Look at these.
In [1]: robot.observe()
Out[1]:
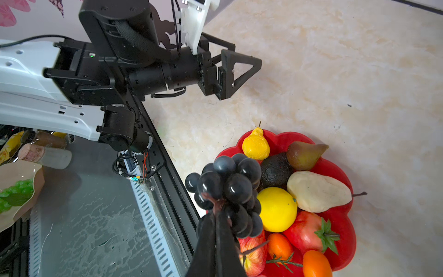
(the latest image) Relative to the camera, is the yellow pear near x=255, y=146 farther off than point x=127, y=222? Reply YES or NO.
NO.
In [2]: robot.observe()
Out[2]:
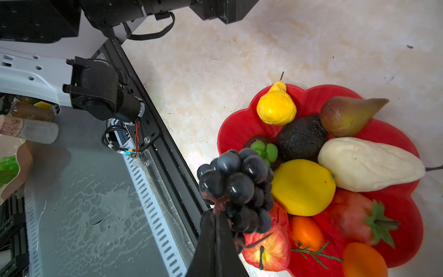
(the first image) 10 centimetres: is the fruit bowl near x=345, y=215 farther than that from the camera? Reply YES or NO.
YES.
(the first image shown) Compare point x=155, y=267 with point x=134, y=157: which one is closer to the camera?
Point x=155, y=267.
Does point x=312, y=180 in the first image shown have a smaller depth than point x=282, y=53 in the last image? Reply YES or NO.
YES.
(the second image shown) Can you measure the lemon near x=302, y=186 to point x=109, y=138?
46 centimetres.
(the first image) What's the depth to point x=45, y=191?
55 centimetres.
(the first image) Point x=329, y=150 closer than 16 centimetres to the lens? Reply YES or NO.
NO.
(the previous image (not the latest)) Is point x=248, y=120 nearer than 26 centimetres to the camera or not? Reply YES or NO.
NO.
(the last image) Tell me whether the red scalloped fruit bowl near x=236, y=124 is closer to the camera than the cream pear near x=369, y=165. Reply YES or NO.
NO.
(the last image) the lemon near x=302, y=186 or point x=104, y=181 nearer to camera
The lemon near x=302, y=186.
